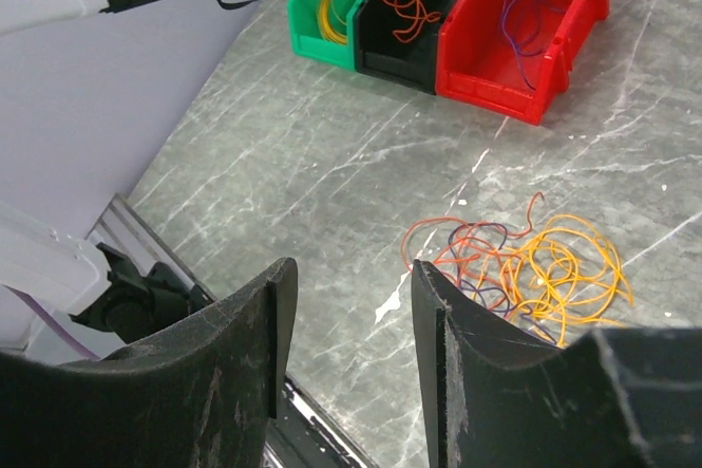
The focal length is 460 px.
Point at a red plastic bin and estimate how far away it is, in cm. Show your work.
Pixel: (473, 39)
Edge pixels: (455, 5), (581, 45)
Span in pixels = sqrt((581 - 455)**2 + (45 - 5)**2) = 132 px
Real span ~ 13.2 cm
Distance from the camera = focal length * real span / span in pixels = 460 * 13.2 / 132 = 46.0 cm
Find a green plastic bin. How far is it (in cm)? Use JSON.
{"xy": [311, 45], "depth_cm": 60.2}
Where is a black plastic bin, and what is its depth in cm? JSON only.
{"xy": [395, 61], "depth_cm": 52.2}
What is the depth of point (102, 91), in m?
0.676
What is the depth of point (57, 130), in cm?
65.7
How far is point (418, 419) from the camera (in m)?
0.418
